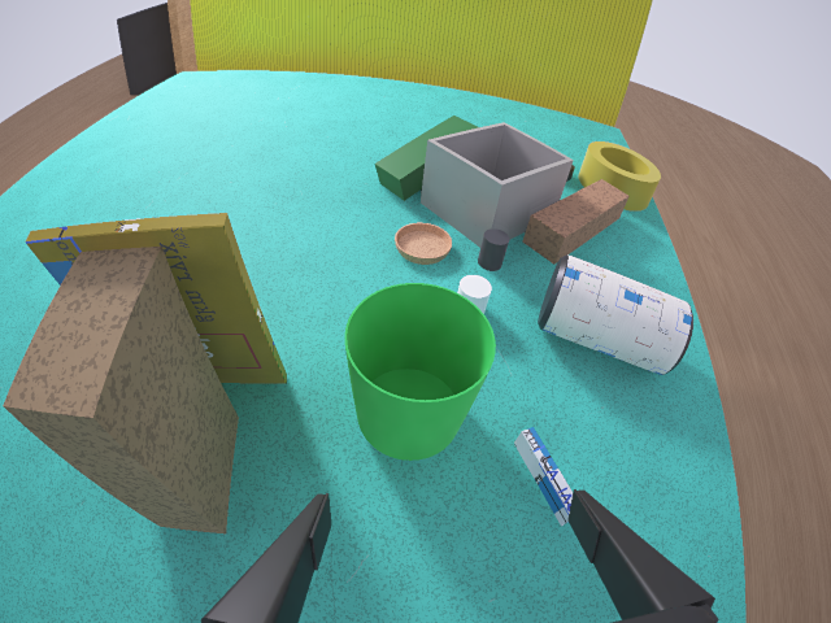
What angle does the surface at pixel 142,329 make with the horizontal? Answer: Approx. 90°.
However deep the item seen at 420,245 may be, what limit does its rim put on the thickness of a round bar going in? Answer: Approx. 52 millimetres.
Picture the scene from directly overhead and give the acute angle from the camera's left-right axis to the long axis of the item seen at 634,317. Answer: Approx. 23°.
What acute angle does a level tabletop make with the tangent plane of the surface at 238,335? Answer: Approx. 79°.
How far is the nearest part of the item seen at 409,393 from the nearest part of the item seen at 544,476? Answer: Approx. 39 millimetres.
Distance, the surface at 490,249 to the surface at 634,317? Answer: Approx. 145 millimetres.
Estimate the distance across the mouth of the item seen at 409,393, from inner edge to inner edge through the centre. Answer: Approx. 79 millimetres.
